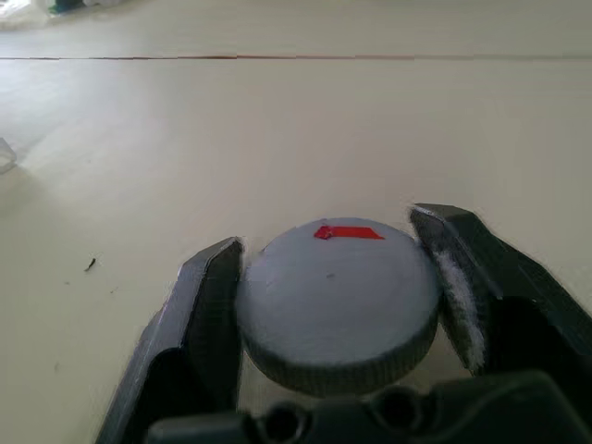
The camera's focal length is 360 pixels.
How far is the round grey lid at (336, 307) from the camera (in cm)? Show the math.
True size ≈ 4.4 cm
Edges: (237, 314), (439, 300)
Size in the image = sqrt((439 - 237)^2 + (314 - 300)^2) = 202 px
Distance from the camera = focal length * true size / size in the image = 360 * 4.4 / 202 = 7.8 cm
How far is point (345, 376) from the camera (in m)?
0.07
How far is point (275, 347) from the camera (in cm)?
7.2
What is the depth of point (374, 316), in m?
0.07
